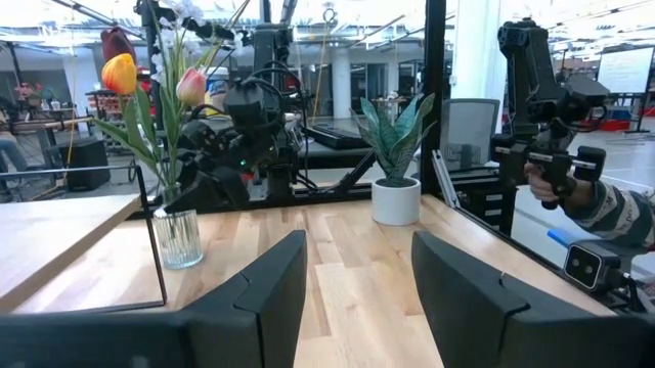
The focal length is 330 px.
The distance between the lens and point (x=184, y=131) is 461 mm.
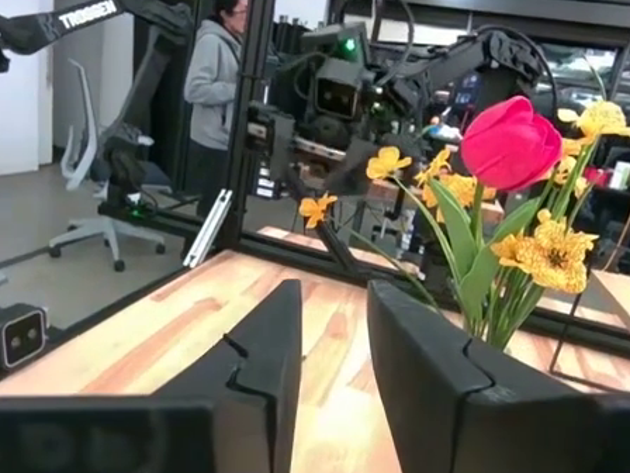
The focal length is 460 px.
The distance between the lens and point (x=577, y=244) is 225 mm.
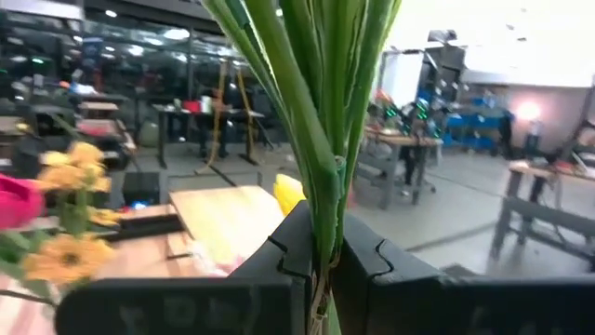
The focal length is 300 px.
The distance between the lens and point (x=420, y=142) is 3534 mm.
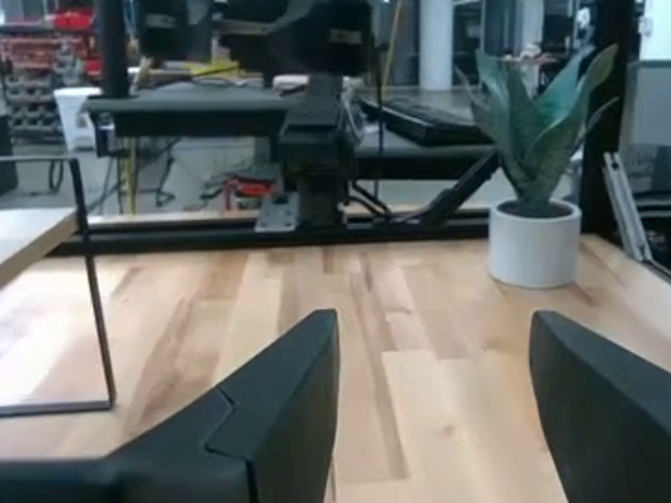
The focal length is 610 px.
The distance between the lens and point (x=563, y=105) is 581 mm.
